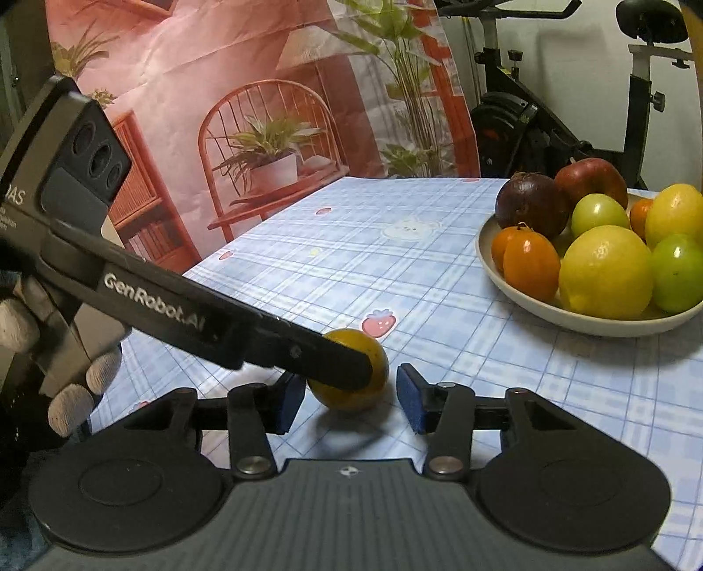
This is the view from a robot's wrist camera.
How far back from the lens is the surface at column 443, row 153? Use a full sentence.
The camera is separated from the surface at column 443, row 153 by 1056 millimeters.

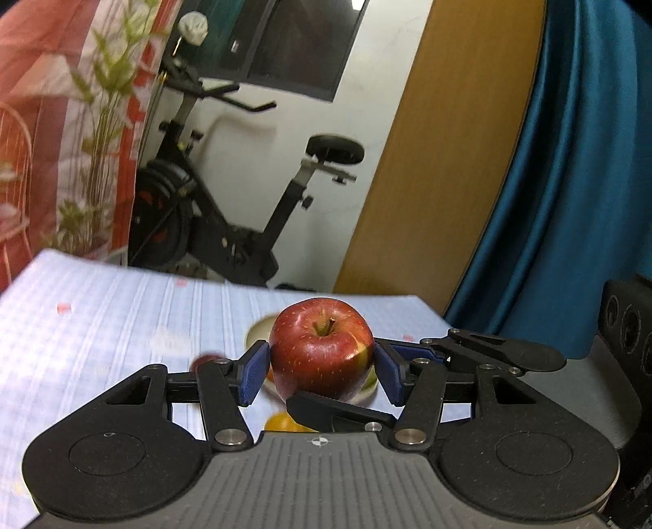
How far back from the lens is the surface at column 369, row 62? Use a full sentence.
The camera is separated from the surface at column 369, row 62 by 1105 millimeters.

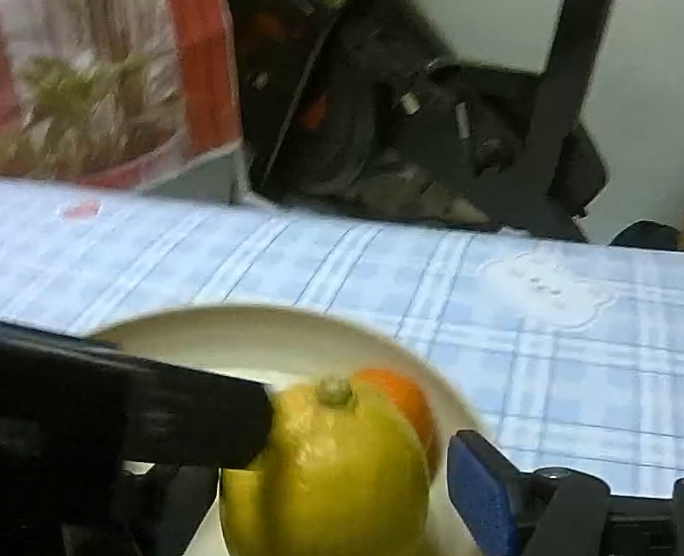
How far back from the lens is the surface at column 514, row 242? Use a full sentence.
The camera is separated from the surface at column 514, row 242 by 344 millimeters.

